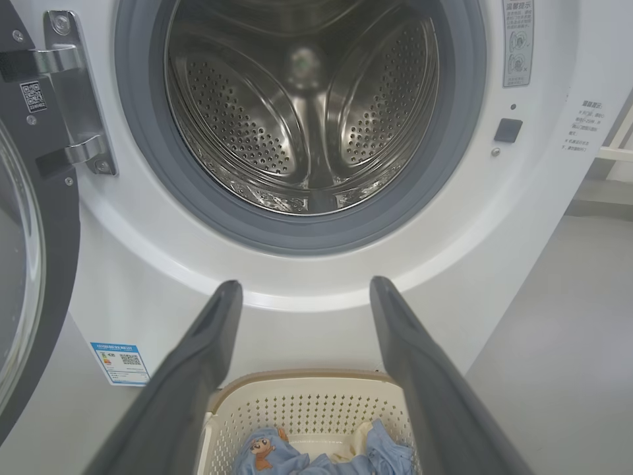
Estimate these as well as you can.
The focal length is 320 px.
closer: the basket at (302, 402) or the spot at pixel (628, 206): the basket at (302, 402)
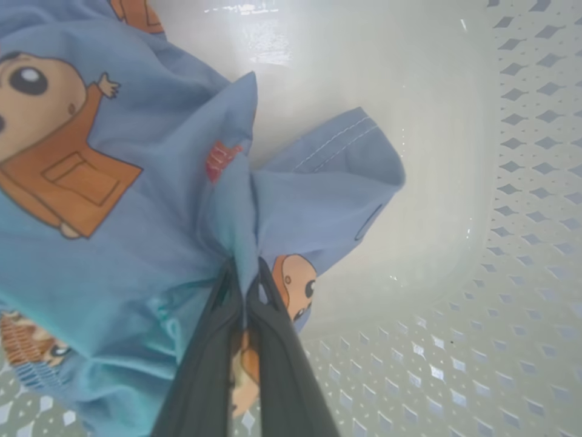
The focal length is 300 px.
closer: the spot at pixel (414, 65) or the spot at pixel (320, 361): the spot at pixel (414, 65)
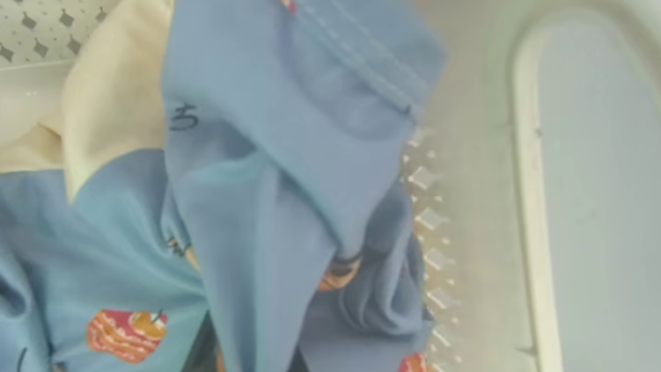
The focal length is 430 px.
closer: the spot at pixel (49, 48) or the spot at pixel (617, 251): the spot at pixel (49, 48)
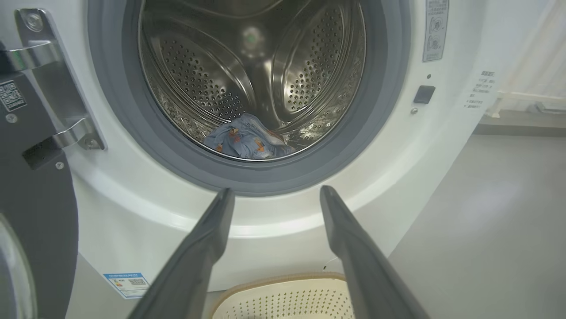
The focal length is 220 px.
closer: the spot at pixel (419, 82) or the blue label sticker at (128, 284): the spot at pixel (419, 82)
